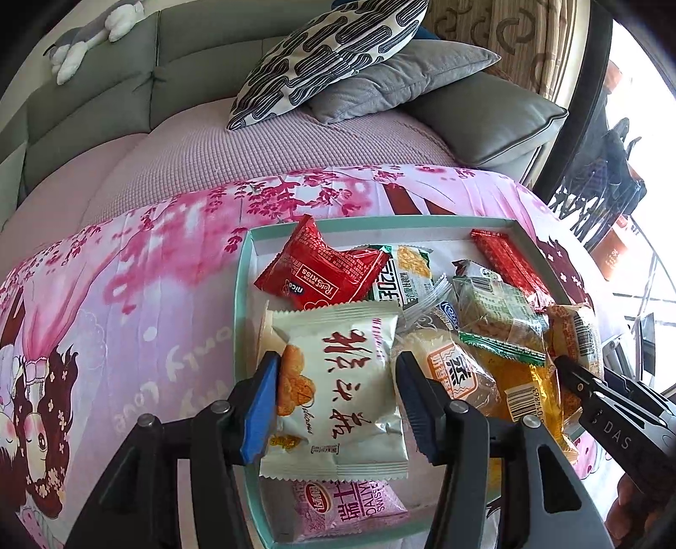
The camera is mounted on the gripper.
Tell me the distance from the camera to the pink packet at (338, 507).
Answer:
8.8cm
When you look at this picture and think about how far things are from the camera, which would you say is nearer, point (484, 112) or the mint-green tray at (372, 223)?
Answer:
the mint-green tray at (372, 223)
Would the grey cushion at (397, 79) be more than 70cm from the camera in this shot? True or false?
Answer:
false
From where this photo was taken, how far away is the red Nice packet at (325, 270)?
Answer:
16.6cm
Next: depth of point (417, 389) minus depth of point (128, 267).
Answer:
-13.2cm
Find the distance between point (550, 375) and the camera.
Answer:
11.5cm
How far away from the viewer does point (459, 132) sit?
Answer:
40.0cm
